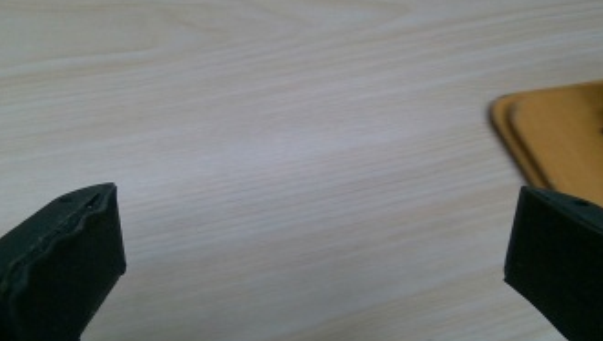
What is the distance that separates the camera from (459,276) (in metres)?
0.140

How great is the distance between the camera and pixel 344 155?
15.6cm

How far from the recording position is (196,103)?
0.509ft

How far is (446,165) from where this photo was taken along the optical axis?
16.4cm

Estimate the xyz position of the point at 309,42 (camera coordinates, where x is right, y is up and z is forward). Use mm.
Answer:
(3, 59, 184)

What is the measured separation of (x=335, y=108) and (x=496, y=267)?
8.5 centimetres

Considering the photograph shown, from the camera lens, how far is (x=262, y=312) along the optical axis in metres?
0.121

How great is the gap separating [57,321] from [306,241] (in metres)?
0.086

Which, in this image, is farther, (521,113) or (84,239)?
(521,113)

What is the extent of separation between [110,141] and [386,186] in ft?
0.340

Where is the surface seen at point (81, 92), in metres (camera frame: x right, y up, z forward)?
(-0.085, 0.030, 0.148)

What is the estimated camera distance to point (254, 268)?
0.127m

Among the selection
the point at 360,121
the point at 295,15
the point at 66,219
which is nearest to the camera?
the point at 66,219

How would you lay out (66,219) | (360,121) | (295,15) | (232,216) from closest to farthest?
1. (66,219)
2. (232,216)
3. (360,121)
4. (295,15)

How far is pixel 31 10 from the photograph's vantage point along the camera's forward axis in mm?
163

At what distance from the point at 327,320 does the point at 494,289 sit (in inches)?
2.41

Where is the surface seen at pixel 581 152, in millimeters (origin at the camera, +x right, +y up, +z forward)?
(115, 7, 169)

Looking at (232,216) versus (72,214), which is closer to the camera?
(72,214)

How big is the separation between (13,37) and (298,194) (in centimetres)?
13.2

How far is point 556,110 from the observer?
17.9cm

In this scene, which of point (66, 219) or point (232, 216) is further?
point (232, 216)

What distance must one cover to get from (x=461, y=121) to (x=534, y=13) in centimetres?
10.4

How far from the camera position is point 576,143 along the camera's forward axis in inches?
6.73
